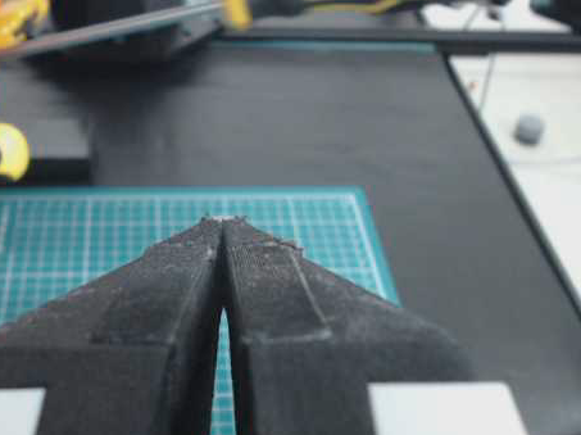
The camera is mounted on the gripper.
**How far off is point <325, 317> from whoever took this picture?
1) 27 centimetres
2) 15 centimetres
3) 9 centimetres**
3)

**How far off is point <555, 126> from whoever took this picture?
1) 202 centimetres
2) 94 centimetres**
1)

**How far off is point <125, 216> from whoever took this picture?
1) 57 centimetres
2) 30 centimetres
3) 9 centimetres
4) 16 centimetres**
1)

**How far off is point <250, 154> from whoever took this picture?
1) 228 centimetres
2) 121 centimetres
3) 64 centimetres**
3)

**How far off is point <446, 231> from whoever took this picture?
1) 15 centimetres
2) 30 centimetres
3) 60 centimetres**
3)

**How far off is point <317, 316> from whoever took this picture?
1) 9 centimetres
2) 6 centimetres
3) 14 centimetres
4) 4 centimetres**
1)

